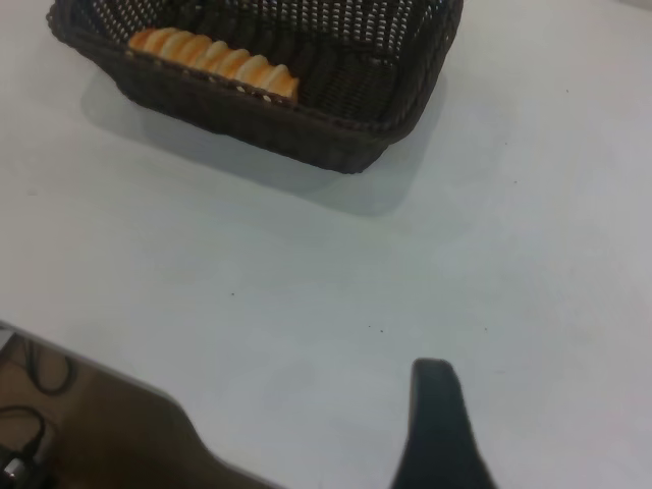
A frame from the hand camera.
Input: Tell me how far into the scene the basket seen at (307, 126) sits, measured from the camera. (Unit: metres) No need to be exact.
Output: About 0.44 metres
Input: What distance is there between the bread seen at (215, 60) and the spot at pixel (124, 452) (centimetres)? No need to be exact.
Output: About 87 centimetres
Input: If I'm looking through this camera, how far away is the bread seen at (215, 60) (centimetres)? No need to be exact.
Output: About 54 centimetres
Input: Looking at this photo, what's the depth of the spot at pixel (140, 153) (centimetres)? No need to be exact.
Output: About 54 centimetres
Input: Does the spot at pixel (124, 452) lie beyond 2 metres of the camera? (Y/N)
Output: N
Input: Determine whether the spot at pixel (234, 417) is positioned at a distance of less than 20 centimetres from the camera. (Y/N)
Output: N
